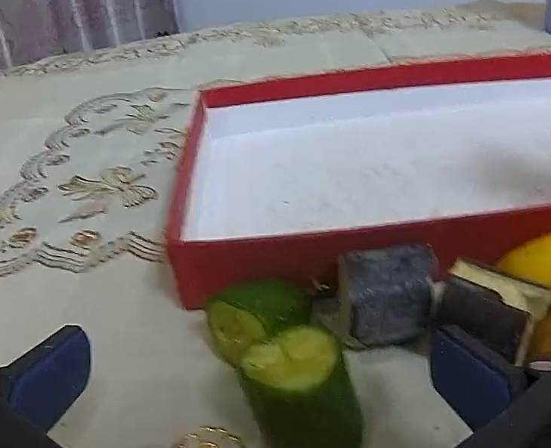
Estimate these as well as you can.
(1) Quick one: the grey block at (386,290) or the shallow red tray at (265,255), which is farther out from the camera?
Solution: the shallow red tray
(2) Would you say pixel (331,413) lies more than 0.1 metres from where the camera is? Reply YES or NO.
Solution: YES
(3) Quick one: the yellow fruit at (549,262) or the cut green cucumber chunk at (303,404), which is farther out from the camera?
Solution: the yellow fruit
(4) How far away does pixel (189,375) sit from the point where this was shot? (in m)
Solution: ~0.201 metres
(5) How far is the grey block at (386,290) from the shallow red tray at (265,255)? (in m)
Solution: ~0.052 metres
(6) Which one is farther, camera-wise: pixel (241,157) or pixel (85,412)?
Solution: pixel (241,157)
